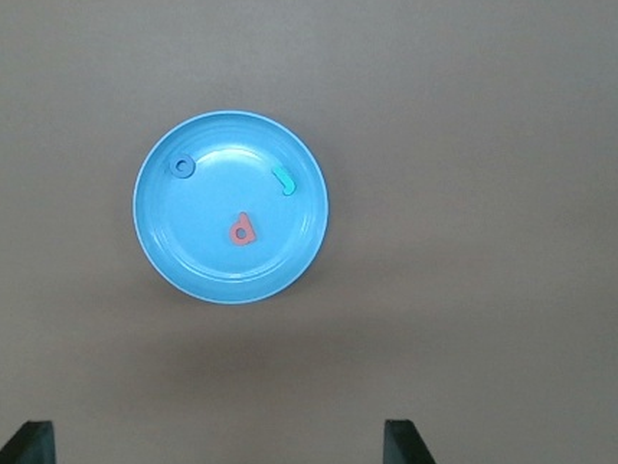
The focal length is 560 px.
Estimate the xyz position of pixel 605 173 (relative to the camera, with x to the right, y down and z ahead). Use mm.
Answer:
(311, -62, 614)

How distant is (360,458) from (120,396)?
0.281 m

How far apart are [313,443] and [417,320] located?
0.182m

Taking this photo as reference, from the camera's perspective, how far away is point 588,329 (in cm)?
64.1

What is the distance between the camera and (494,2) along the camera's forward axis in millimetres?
575

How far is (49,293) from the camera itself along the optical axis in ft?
1.917

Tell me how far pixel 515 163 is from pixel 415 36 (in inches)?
6.62

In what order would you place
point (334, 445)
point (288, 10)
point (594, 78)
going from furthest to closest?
point (334, 445) > point (594, 78) > point (288, 10)

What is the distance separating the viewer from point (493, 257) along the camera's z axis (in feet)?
2.029

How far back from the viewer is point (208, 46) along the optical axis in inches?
21.96

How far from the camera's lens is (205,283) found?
22.87 inches

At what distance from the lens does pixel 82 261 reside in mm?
582

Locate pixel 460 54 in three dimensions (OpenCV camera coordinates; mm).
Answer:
(153, -181, 580)

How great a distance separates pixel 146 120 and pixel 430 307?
363 mm

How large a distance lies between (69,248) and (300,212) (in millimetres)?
250

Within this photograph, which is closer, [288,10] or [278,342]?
[288,10]

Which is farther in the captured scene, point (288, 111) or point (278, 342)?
point (278, 342)

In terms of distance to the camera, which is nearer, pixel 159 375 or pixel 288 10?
pixel 288 10

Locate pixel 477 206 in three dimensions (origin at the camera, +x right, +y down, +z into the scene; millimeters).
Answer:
(177, -27, 608)

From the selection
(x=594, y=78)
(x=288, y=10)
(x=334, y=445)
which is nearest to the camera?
(x=288, y=10)

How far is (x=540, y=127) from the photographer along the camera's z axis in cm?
60.0

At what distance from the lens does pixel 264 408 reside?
62.5cm

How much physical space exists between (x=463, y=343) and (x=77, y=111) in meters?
0.483
